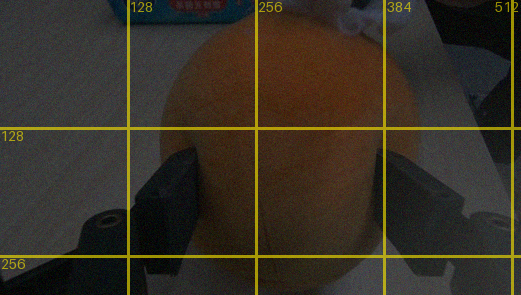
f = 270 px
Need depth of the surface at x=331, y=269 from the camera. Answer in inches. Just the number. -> 3.3
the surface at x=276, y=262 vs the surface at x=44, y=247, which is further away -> surface at x=44, y=247
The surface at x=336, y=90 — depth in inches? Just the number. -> 3.1
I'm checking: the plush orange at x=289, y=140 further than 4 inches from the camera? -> No
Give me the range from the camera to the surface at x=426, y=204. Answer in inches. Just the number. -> 2.6
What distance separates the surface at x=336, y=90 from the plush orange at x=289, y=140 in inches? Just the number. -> 0.8
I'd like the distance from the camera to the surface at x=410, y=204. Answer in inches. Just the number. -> 2.8
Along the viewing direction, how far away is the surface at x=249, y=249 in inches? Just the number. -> 3.1
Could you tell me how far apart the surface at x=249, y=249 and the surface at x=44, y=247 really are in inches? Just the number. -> 5.3
